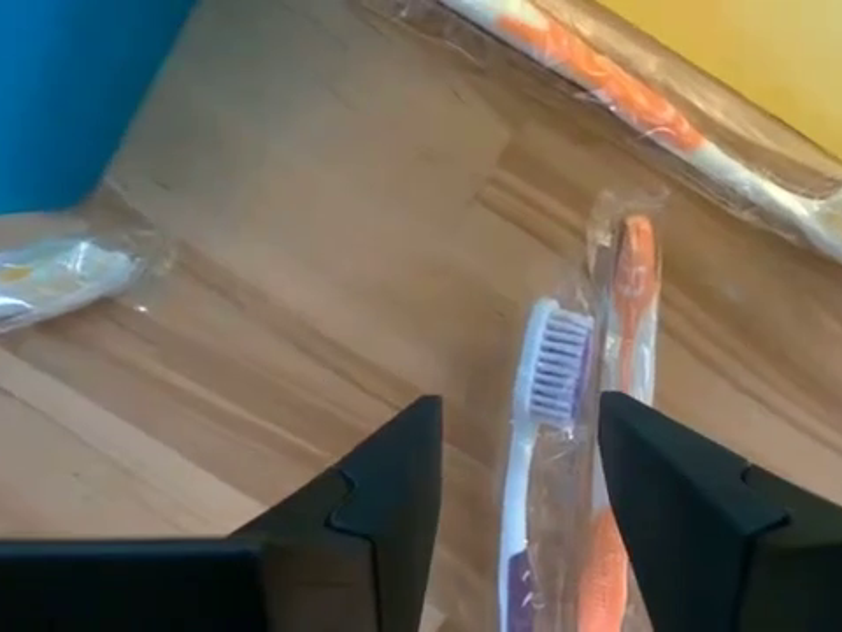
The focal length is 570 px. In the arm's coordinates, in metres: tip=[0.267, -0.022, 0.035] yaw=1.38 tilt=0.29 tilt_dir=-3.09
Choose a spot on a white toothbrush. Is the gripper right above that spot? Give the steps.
White toothbrush: pixel (560, 330)
Going straight down, the gripper lands at: (527, 373)
Error right in the picture ≈ 0.009 m
Error up in the picture ≈ 0.011 m
Picture right, in the arm's axes = (cos(yaw), sin(yaw)) = (cos(1.38), sin(1.38)) = (0.190, 0.982)
Picture up, in the arm's axes = (-sin(yaw), cos(yaw)) = (-0.982, 0.190)
Move = error right × picture right + error up × picture up = 0.009 × (0.190, 0.982) + 0.011 × (-0.982, 0.190) = (-0.009, 0.011) m
Target = tip + move = (0.267, -0.022) + (-0.009, 0.011) = (0.258, -0.011) m
Length of the move = √((-0.009)² + 0.011²) = 0.014 m
Lined up (within 0.02 m)? 0.014 < 0.02, so yes
